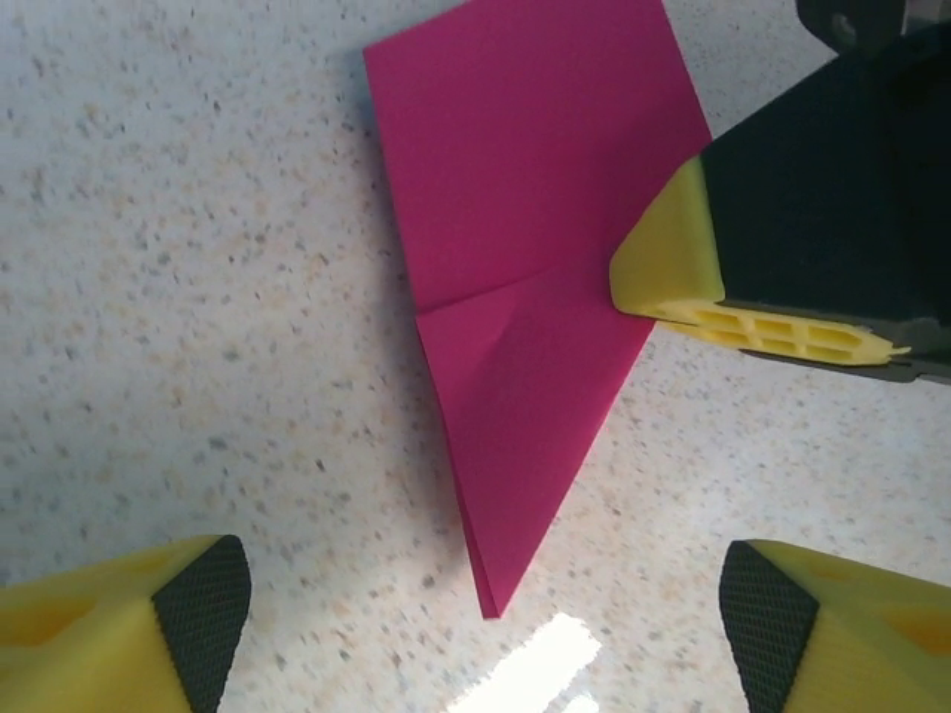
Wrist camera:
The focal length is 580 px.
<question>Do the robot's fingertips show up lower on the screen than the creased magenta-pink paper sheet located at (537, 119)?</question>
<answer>Yes</answer>
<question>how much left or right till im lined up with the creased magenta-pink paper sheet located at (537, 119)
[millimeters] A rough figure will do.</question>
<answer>Right by 16 millimetres</answer>
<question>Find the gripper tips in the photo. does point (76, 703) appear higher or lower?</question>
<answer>Lower</answer>
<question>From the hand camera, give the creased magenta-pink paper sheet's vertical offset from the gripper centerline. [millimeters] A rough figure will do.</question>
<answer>Up by 56 millimetres</answer>
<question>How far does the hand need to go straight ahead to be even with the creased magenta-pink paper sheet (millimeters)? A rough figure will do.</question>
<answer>Roughly 131 millimetres</answer>
